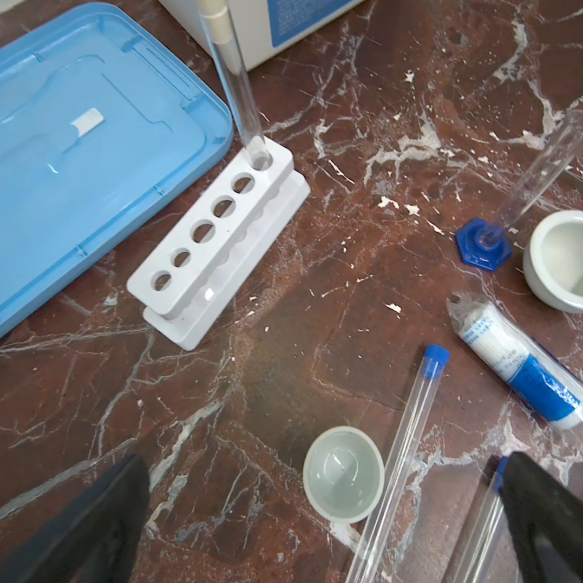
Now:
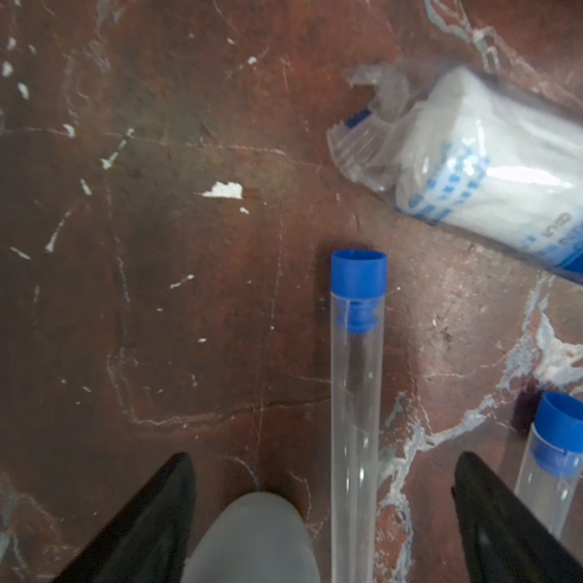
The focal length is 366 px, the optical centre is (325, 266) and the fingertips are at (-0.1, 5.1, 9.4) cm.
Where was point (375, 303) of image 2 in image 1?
[440, 366]
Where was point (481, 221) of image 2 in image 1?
[485, 346]
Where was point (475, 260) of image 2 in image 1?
[481, 377]
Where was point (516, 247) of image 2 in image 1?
[497, 362]
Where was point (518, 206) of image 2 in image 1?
[498, 342]
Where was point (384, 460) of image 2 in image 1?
[416, 459]
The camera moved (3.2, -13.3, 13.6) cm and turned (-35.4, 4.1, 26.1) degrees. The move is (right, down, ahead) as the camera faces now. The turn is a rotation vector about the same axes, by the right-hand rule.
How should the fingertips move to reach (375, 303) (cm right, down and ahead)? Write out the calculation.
Match in image 1: (440, 366)
Lens distortion: small
With the camera's turn undone = (440, 366) rotated by (35.4, -4.1, -26.1) degrees = (398, 80)
Shift in y = 80 − 303 = -223 px
Pixels from centre = 80 − 266 = -186 px
Depth = (focal length × move down − pixels from centre × move ahead) / shift = (366 × (-13.3) − (-186) × 13.6) / (-223) = (-4867.8 − (-2529.6)) / (-223) = -2338.2 / (-223) = 10.5 cm
Right of the camera = (x − centre x) × depth / focal length = (375 − 325) × 10.5 / 366 = 1.4 cm
Down from the camera = (y − centre y) × depth / focal length = (303 − 266) × 10.5 / 366 = 1.1 cm
From the fingertips = (right, down, depth) − fingertips = (1.4, 1.1, 10.5) − (-0.1, 5.1, 9.4) = (1.5, -4.0, 1.1) cm
Between the fingers? no
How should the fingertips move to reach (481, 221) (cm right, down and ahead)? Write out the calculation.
Match in image 1: (485, 346)
Lens distortion: small, but non-square pixels can throw off triangulation
Estimated depth ≈ 8.2 cm
Right of the camera = (x − centre x) × depth / focal length = (481 − 325) × 8.2 / 366 = 3.5 cm
Down from the camera = (y − centre y) × depth / focal length = (221 − 266) × 8.2 / 366 = -1.0 cm
From the fingertips = (right, down, depth) − fingertips = (3.5, -1.0, 8.2) − (-0.1, 5.1, 9.4) = (3.6, -6.1, -1.2) cm
Between the fingers? no
